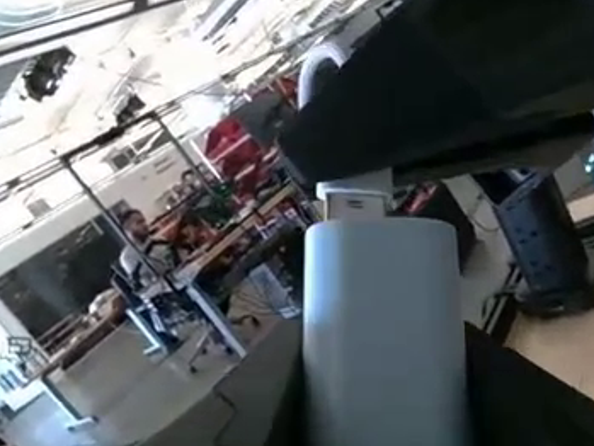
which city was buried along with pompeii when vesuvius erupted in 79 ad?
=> herculaneum
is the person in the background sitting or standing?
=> the person looks to be sitting in a chair.
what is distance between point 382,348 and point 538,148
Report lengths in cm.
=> 7.2 centimeters.
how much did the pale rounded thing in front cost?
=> i can't tell what it cost just from the photo.
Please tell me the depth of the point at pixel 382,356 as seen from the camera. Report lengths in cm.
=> 8.0 centimeters.
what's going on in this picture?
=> it's a tilted view of a bright workshop or lab, with a pale rounded device and dark gripper parts up close and a person by some desks in the background.
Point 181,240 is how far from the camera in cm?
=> 380.4 centimeters.
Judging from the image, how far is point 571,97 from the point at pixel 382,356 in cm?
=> 6.1 centimeters.
